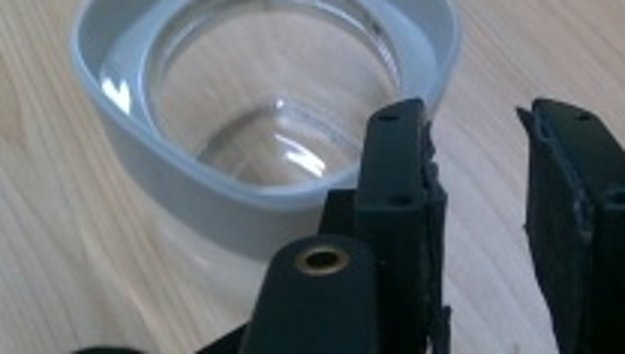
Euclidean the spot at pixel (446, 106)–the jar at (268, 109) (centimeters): 7.1
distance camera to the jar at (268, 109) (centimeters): 25.5
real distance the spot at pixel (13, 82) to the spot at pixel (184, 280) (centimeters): 10.0
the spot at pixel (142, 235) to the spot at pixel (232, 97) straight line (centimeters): 6.0
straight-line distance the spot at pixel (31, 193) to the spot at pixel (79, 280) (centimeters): 3.6
